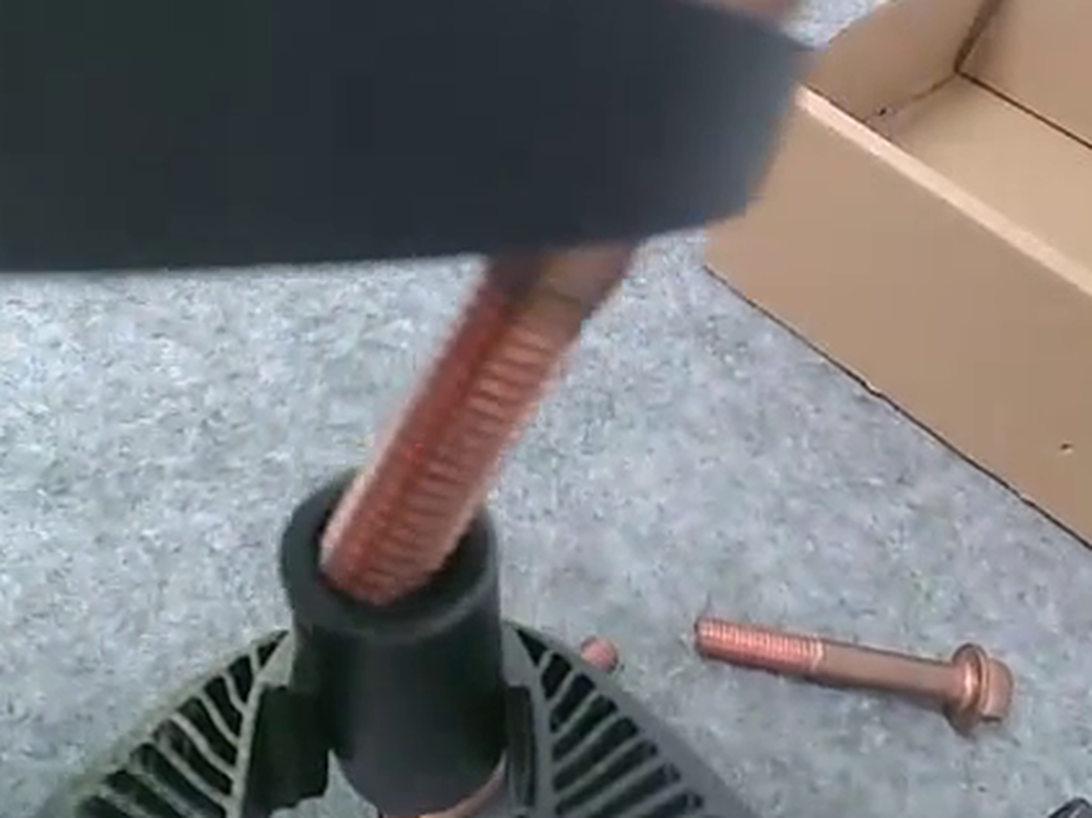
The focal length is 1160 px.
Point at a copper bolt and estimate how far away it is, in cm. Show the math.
Location: (969, 687)
Opposite edges: (735, 664), (1010, 692)
Span in the image = √((1010 - 735)² + (692 - 664)²) = 276 px
True span ≈ 6.5 cm
Depth = focal length · true span / span in the image = 1160 · 6.5 / 276 = 27.3 cm
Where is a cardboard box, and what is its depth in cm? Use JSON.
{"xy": [1039, 249], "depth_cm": 29.2}
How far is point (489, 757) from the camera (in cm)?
12.6
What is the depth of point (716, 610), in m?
0.296
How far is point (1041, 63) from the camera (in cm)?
43.6
